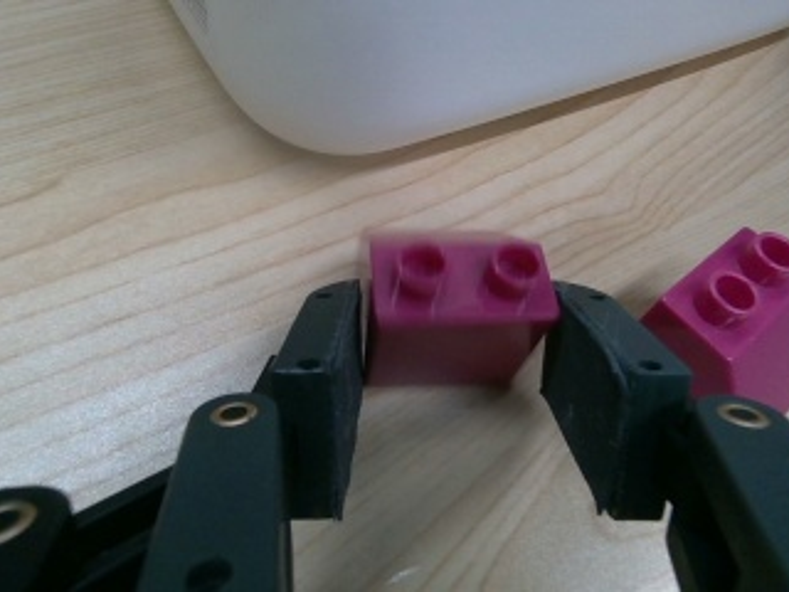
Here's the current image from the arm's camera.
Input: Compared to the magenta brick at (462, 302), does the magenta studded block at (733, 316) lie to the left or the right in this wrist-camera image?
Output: right
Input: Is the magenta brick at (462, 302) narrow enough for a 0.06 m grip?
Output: yes
